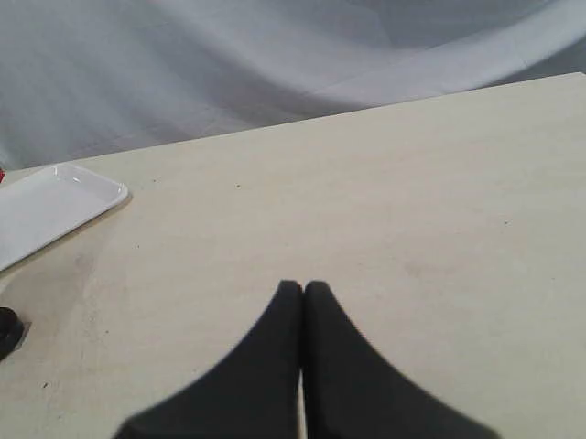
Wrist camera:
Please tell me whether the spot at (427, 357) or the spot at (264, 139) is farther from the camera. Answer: The spot at (264, 139) is the farther one.
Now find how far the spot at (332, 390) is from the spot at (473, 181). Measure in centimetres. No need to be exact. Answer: ~47cm
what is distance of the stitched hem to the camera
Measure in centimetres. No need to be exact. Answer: I can't spot any stitched hem.
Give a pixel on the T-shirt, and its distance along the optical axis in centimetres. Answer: I can't spot any T-shirt.
